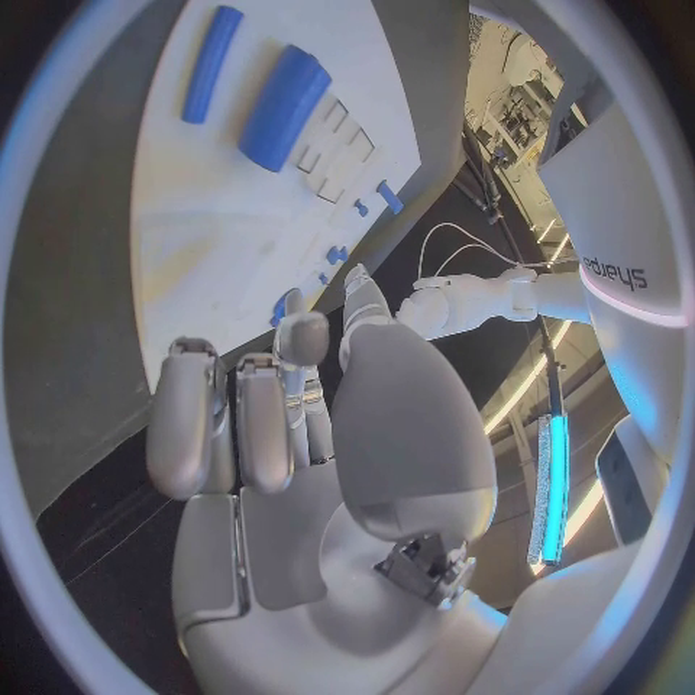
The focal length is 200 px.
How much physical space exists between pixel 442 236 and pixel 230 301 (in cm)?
73.8

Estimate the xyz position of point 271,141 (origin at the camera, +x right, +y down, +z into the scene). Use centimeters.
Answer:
(-3.9, -9.5, 8.4)

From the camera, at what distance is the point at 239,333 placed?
30.4 cm

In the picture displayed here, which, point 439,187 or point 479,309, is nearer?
point 479,309

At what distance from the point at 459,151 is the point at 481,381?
35.52 inches

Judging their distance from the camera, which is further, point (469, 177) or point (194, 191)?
point (469, 177)

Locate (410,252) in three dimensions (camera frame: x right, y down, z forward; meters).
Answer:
(0.275, -0.295, 0.701)

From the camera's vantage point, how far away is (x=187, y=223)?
0.105m

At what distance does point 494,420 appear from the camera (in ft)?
5.085

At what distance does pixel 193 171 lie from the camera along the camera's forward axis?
3.23 inches

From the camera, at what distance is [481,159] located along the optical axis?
44.6cm

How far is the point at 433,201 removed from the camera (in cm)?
58.8

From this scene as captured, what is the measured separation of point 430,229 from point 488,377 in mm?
717

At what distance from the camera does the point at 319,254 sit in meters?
0.302

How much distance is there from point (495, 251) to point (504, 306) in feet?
1.155

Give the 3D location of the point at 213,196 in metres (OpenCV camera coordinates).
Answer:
(-0.090, -0.086, 0.106)

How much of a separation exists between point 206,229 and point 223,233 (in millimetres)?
19

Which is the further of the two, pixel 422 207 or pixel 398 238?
pixel 398 238

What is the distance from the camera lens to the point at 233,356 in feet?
1.143

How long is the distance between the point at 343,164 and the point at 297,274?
17.4 cm

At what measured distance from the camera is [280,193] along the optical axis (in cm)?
15.4

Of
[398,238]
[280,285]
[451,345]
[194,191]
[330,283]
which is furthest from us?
[451,345]

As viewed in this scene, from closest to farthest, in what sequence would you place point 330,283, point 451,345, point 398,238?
point 330,283
point 398,238
point 451,345
